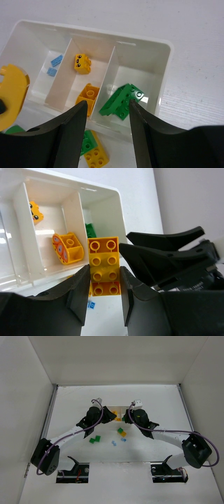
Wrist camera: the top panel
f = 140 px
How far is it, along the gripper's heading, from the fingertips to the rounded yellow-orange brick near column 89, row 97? 0.054 m
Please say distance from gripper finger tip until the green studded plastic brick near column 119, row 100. 0.088 m
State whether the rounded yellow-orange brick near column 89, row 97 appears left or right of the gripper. left
